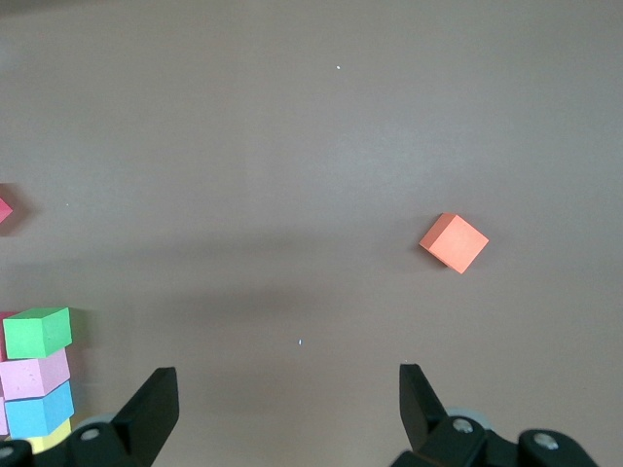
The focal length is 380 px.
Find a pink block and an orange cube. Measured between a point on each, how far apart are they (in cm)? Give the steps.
Pink block: at (29, 378), depth ~ 56.5 cm
Orange cube: at (451, 240), depth ~ 52.7 cm
Offset in the image plane ~ 65.7 cm
Depth offset = 56.5 - 52.7 = 3.8 cm
Straight-line distance = sqrt(offset in the image plane**2 + depth offset**2) = sqrt(65.7**2 + 3.8**2) = 65.8 cm
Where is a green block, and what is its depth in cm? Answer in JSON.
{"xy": [37, 331], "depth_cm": 56.0}
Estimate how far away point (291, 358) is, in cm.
61.1
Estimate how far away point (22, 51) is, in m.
0.58
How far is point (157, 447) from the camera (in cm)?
12.7
